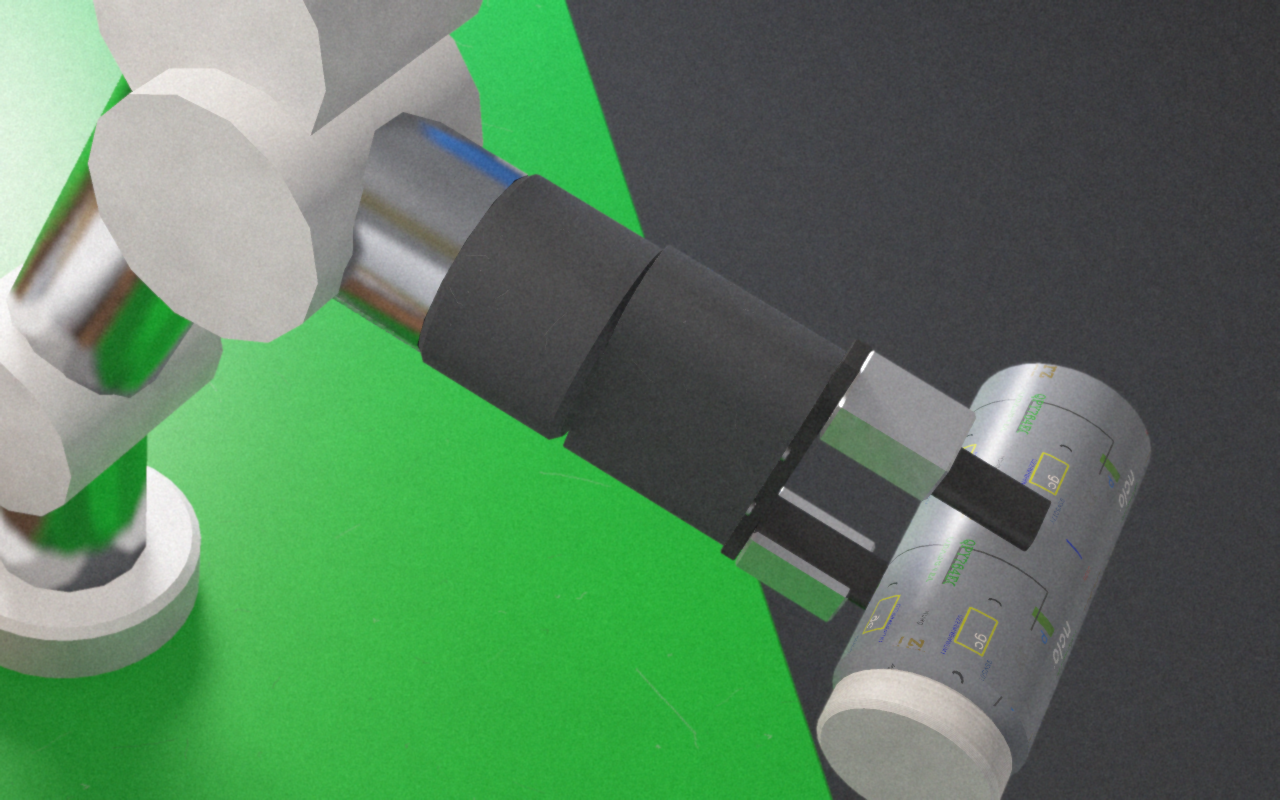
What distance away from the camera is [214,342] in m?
0.768

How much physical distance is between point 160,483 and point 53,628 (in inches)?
3.78

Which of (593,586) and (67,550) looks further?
(593,586)

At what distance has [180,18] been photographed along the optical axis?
0.540 metres

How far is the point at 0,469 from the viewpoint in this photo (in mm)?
731

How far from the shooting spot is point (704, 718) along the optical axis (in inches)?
34.01

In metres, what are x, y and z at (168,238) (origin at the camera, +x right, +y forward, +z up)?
(-0.148, 0.570, 0.051)

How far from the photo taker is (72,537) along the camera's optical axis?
77.8 centimetres

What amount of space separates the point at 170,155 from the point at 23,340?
18.5cm

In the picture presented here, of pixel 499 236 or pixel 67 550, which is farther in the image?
pixel 67 550

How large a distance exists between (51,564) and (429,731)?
18.3cm

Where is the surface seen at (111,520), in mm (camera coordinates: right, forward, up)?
(-228, 784, -52)

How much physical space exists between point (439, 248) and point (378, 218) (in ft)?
0.069

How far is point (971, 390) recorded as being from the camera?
7.051 ft

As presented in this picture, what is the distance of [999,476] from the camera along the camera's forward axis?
548 millimetres

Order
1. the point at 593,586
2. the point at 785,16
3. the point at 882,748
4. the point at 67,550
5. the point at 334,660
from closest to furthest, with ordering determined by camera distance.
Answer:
the point at 882,748
the point at 67,550
the point at 334,660
the point at 593,586
the point at 785,16

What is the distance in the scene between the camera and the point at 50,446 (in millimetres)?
704

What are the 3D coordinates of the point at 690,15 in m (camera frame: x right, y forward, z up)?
(0.073, 2.629, 0.557)

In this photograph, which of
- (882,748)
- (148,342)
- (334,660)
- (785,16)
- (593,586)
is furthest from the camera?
(785,16)

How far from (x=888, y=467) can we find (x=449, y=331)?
0.140 meters

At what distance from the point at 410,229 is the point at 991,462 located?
0.639ft

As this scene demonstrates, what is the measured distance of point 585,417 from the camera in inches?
23.05
